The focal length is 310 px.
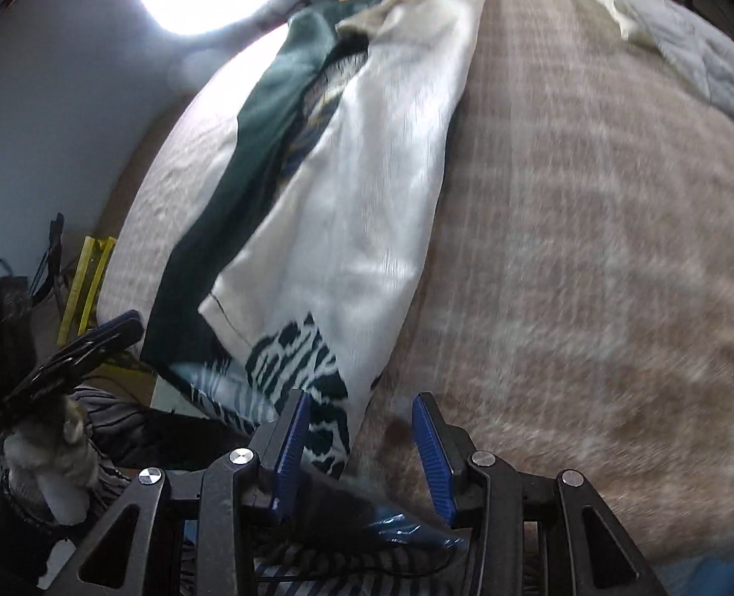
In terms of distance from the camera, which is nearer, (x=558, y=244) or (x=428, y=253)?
(x=558, y=244)

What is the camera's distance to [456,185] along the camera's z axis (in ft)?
0.485

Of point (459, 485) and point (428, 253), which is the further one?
point (428, 253)

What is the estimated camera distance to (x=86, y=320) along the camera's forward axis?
0.535m

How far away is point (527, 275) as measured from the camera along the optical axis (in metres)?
0.121

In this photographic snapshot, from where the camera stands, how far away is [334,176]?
0.178 metres

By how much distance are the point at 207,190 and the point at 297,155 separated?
0.356ft

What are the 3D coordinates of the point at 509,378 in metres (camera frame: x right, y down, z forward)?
(0.056, 0.031, 0.112)

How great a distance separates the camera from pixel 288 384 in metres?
0.145

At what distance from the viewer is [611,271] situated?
0.343 ft

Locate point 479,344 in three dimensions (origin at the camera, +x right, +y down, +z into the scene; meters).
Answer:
(0.045, 0.018, 0.121)

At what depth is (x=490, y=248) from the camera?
0.131 m

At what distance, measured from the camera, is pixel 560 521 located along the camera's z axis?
4.9 centimetres

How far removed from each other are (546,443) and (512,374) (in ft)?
0.104

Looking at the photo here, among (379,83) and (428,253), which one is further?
(379,83)

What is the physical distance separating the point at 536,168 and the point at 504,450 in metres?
0.131

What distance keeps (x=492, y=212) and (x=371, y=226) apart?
0.194 feet
